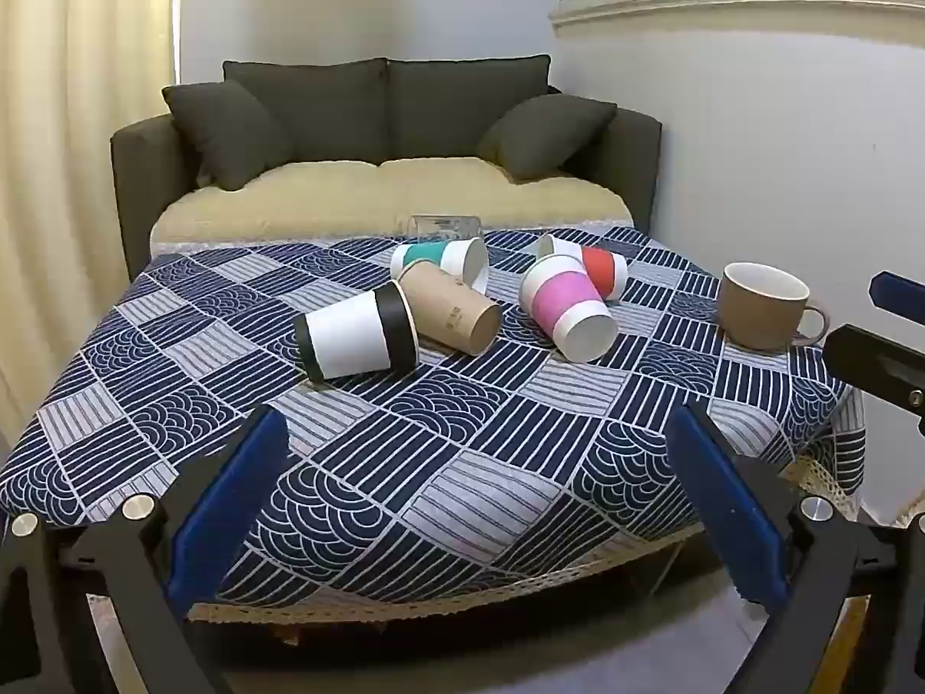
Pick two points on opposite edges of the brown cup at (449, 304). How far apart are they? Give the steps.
True size ≈ 5.9 cm
Edges: (427, 339), (463, 283)
Size in the image = √((463 − 427)² + (339 − 283)²) = 67 px
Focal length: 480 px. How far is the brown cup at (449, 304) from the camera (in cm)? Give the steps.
Depth = focal length × true size / size in the image = 480 × 5.9 / 67 = 42.3 cm
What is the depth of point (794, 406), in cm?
34.7
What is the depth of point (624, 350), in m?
0.431
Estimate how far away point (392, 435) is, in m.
0.313
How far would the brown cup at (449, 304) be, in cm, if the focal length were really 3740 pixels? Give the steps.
Depth = focal length × true size / size in the image = 3740 × 5.9 / 67 = 329.3 cm
